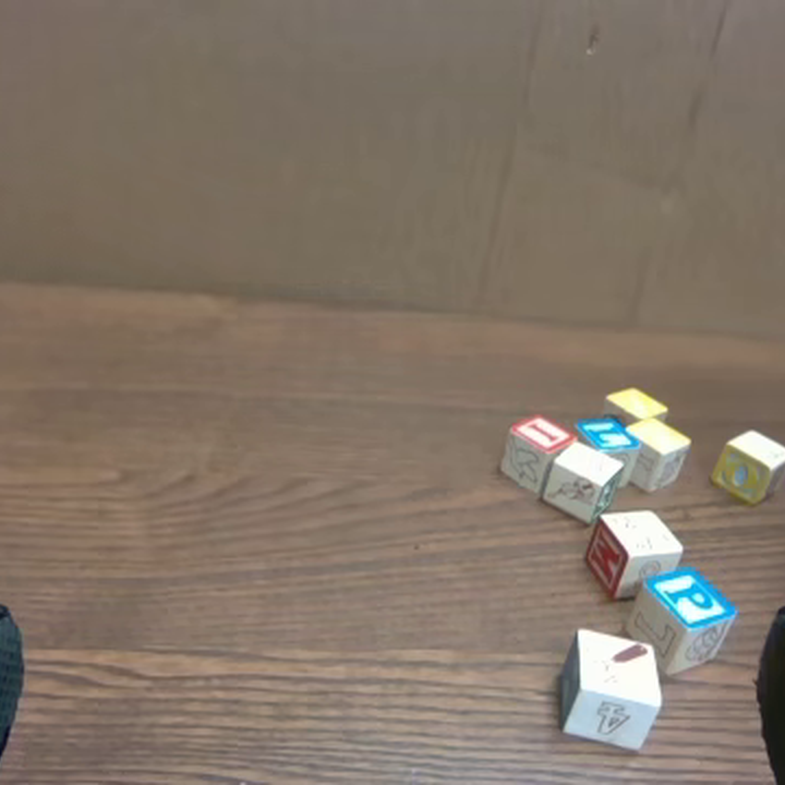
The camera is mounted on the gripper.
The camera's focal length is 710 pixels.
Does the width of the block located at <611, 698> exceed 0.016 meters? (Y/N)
Y
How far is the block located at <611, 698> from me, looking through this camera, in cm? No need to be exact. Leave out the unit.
26
